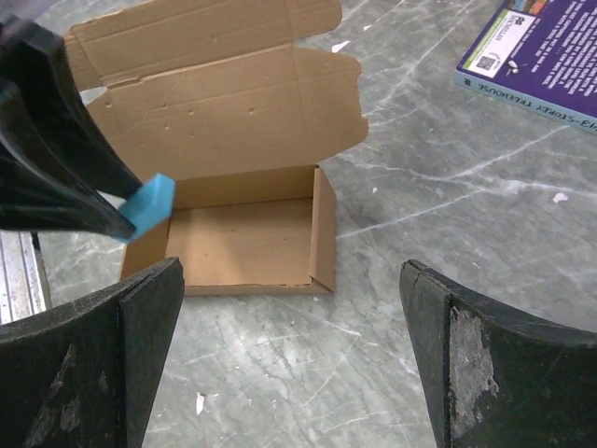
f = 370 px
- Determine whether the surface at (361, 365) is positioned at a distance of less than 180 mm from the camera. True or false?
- False.
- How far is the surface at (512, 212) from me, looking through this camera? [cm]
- About 28.3 cm.
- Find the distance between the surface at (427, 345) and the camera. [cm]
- About 11.8 cm.
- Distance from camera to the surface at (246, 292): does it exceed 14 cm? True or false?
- True.
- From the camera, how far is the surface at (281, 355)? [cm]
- About 30.0 cm.
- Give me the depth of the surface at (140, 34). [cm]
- About 27.6 cm.
